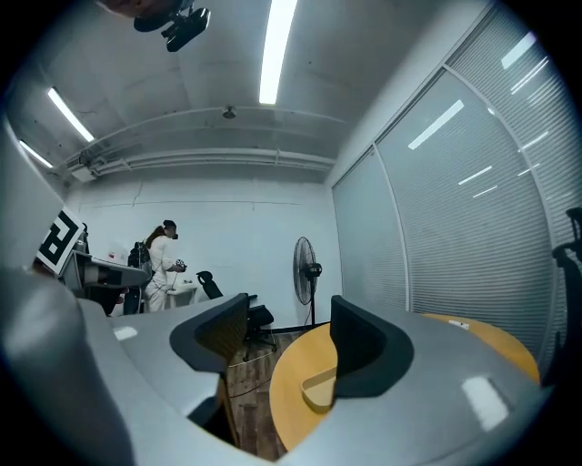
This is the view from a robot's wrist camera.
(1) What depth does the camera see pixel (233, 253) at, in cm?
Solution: I'd say 190.2 cm.
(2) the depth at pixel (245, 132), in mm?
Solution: 2117 mm or so.
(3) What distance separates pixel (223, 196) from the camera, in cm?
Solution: I'd estimate 207.4 cm.
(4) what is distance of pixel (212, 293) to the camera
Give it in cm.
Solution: Looks like 127.3 cm.
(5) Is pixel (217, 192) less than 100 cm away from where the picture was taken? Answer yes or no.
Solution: No.
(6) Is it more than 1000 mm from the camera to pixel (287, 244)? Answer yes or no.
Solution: Yes.
